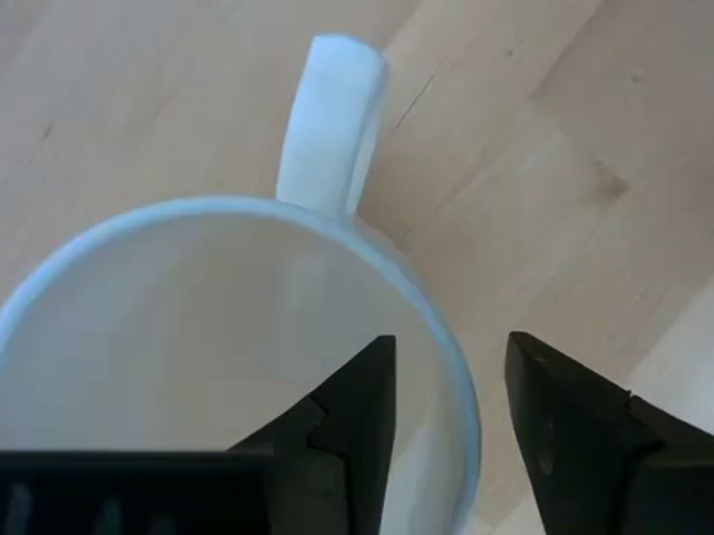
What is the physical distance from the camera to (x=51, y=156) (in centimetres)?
16.8

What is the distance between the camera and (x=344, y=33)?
0.158 meters

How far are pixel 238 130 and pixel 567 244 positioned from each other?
4.70 inches

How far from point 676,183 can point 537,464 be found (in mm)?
130

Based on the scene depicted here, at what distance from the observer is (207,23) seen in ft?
0.524

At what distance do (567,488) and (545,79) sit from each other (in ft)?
0.440

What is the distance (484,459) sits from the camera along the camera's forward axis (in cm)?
17.8

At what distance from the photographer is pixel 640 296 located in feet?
0.545

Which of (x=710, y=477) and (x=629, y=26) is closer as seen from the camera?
(x=710, y=477)

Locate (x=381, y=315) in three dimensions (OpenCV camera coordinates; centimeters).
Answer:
(0.9, 1.6, 16.2)

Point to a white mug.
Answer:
[200, 357]

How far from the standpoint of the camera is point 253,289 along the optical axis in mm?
151

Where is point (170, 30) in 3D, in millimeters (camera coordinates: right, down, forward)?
(-60, -76, 160)

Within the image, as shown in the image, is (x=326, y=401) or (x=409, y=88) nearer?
(x=326, y=401)

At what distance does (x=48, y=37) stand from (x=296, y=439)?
16.6cm

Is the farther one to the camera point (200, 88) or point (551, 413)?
point (200, 88)

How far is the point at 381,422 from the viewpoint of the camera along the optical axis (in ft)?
0.302

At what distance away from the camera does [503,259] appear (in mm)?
166
